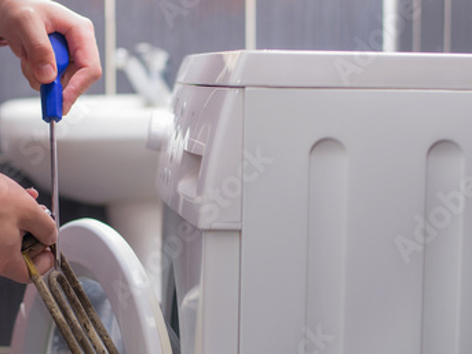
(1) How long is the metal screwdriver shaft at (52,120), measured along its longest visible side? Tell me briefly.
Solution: 221 mm end to end.
